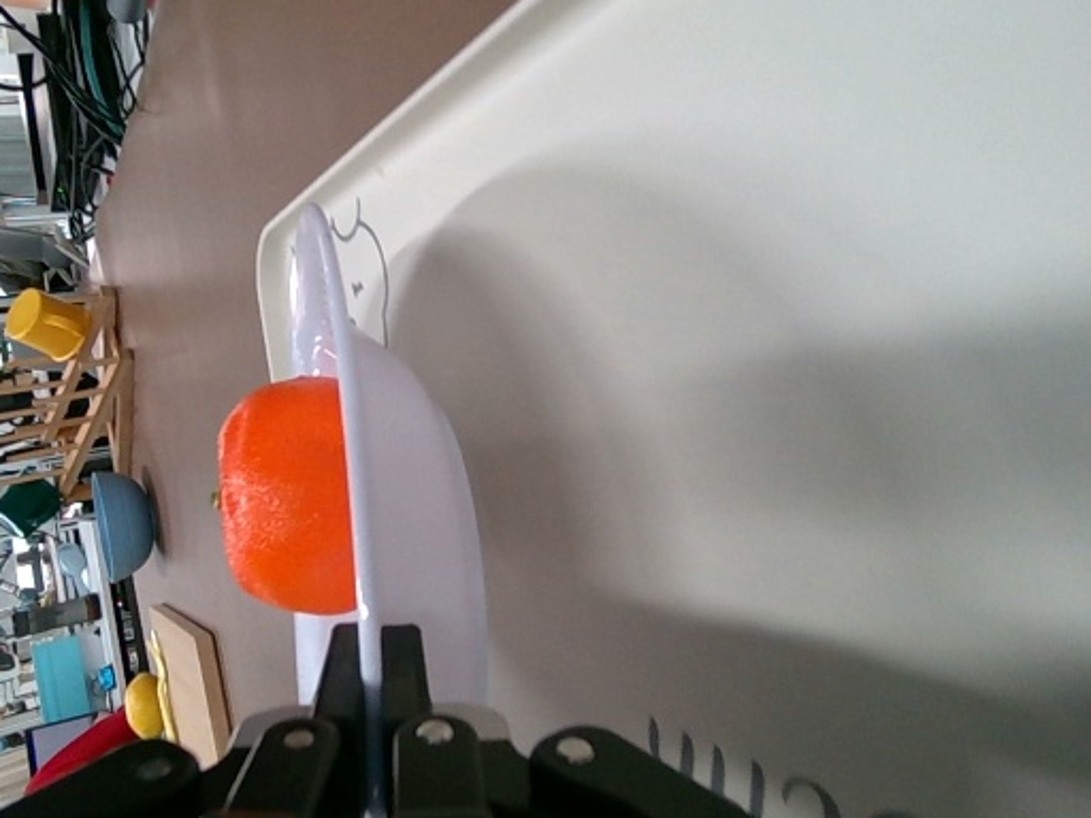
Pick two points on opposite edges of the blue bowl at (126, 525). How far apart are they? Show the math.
Real size ≈ 11.5 cm
Edge pixels: (117, 475), (134, 571)
Size in pixels = √((134 − 117)² + (571 − 475)²) = 97 px
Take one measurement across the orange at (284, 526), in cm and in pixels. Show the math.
Real size ≈ 6.2 cm
Edge pixels: (273, 384), (292, 611)
Size in pixels = √((292 − 273)² + (611 − 384)²) = 228 px
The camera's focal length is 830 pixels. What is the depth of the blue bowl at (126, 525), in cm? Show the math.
Depth = focal length × real size / size in pixels = 830 × 11.5 / 97 = 98.4 cm
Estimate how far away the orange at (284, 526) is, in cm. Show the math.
Depth = focal length × real size / size in pixels = 830 × 6.2 / 228 = 22.6 cm
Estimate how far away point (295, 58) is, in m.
0.375
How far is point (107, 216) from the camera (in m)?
0.966
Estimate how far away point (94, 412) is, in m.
1.018
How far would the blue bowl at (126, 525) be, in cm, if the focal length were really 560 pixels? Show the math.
Depth = focal length × real size / size in pixels = 560 × 11.5 / 97 = 66.4 cm
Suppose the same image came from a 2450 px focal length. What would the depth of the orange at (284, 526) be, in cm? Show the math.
Depth = focal length × real size / size in pixels = 2450 × 6.2 / 228 = 66.6 cm
